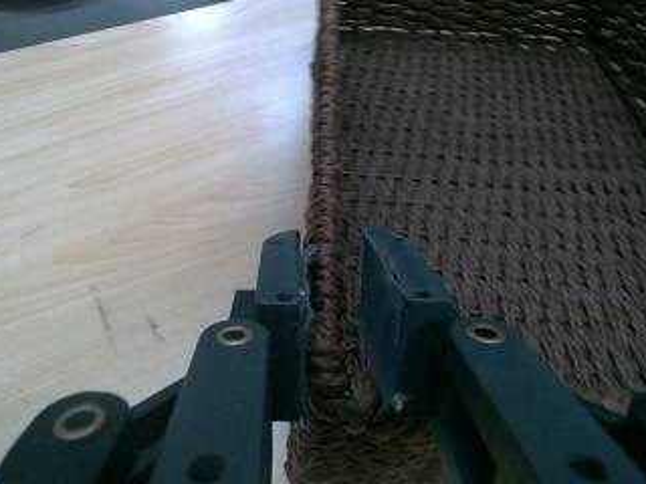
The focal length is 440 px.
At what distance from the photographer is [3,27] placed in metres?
1.379

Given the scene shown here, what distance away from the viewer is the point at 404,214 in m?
0.265

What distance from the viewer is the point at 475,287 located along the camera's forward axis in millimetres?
240

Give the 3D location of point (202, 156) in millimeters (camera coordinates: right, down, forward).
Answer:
(-82, -58, 293)

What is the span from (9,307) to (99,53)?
0.243m

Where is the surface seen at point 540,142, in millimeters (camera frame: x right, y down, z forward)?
(153, -71, 324)

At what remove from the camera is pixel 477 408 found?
2.48 inches

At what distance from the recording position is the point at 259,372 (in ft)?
0.209

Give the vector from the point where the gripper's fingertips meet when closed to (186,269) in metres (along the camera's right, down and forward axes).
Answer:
(-0.076, 0.007, 0.123)

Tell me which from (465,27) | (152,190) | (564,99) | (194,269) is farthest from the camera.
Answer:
(465,27)

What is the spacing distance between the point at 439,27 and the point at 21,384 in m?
0.409

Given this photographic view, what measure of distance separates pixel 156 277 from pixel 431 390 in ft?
0.609

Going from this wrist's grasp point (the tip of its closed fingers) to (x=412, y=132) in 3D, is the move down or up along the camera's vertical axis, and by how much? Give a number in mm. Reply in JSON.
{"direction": "up", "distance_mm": 86}

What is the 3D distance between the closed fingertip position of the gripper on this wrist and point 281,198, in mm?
169

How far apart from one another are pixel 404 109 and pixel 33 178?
0.853 ft

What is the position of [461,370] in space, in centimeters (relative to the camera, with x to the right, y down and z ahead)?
(2.1, 2.0, 6.9)

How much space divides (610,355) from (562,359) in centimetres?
2.7

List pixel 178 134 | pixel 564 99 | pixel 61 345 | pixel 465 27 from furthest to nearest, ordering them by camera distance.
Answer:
pixel 465 27, pixel 564 99, pixel 178 134, pixel 61 345

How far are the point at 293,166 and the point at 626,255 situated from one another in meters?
0.207

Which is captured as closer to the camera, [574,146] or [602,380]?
[602,380]

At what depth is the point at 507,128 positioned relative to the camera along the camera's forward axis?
0.330 meters

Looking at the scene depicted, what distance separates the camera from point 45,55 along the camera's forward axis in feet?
1.128

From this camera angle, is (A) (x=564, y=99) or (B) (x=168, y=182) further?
(A) (x=564, y=99)

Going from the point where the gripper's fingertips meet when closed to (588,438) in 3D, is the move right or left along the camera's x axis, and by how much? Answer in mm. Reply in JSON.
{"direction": "right", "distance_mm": 31}

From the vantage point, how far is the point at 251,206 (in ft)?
0.886

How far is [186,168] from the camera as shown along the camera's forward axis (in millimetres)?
284

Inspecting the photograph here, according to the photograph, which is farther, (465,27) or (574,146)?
(465,27)
